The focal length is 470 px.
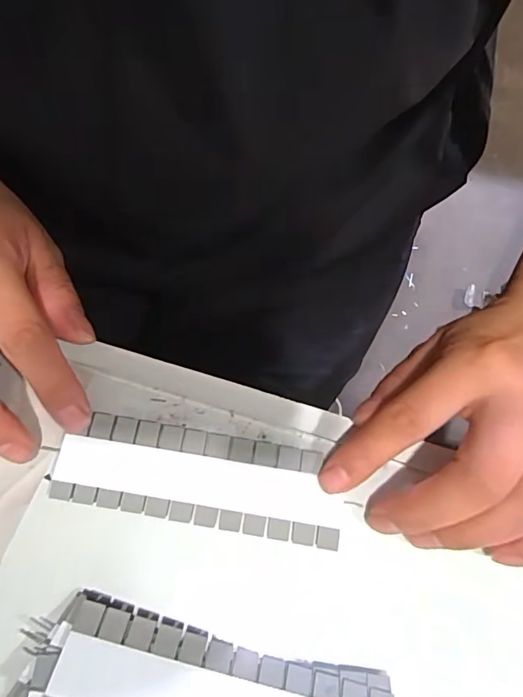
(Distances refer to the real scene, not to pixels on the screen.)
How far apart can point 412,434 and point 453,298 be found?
38.06 inches

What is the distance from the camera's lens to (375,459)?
0.19 meters

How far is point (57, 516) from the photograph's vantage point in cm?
20.2

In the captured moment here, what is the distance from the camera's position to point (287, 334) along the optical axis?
39.1cm

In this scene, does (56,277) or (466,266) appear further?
(466,266)

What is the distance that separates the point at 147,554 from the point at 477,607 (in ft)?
0.72

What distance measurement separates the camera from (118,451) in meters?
0.21

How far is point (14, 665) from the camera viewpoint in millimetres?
187

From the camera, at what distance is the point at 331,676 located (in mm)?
182

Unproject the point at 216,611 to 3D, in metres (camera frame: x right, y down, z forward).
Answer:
(-0.018, 0.108, 0.193)

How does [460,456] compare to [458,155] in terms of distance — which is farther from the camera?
[458,155]

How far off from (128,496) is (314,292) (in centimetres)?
23.6

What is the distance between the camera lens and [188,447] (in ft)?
0.68

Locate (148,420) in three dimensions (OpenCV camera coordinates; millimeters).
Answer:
(-52, 33, 214)

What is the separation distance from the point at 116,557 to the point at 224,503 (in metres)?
0.05

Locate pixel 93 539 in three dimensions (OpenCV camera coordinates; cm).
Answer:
(-7.2, 8.2, 20.0)

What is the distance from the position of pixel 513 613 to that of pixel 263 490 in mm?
196

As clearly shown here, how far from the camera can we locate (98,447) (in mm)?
208

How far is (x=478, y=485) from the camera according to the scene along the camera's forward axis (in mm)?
166

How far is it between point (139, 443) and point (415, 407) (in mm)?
119

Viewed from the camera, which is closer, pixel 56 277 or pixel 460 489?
pixel 460 489

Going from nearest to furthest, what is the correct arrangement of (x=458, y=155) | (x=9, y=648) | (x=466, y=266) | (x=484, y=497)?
(x=484, y=497), (x=9, y=648), (x=458, y=155), (x=466, y=266)

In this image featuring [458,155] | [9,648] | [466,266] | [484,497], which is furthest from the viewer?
[466,266]
